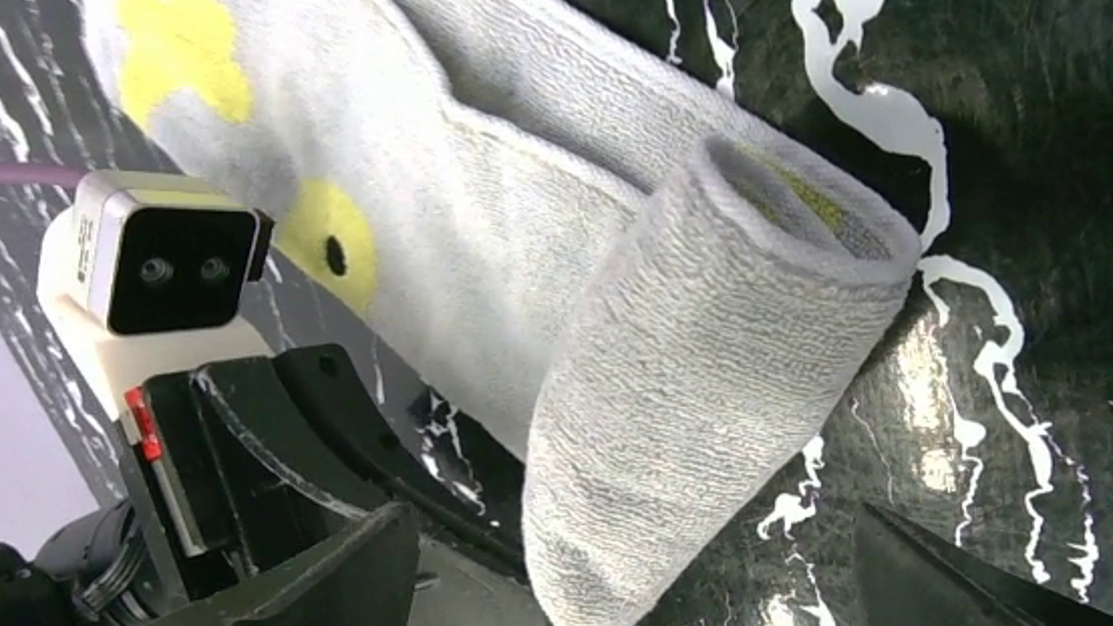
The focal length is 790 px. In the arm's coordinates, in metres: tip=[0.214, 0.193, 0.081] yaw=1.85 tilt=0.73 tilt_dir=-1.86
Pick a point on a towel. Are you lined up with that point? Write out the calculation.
Towel: at (461, 151)
Where the gripper would land if lowered straight down: (714, 459)
Offset right in the picture ≈ -0.102 m
Offset up in the picture ≈ 0.050 m
Picture right, in the arm's axes = (cos(yaw), sin(yaw)) = (cos(1.85), sin(1.85)) = (-0.276, 0.961)
Picture up, in the arm's axes = (-sin(yaw), cos(yaw)) = (-0.961, -0.276)
Move = offset right · picture right + offset up · picture up = -0.102 · (-0.276, 0.961) + 0.050 · (-0.961, -0.276) = (-0.020, -0.112) m
New position = tip + move = (0.214, 0.193) + (-0.020, -0.112) = (0.194, 0.081) m
Length of the move = √((-0.020)² + (-0.112)²) = 0.114 m
Lined up (within 0.02 m)? 0.114 ≥ 0.02, so no
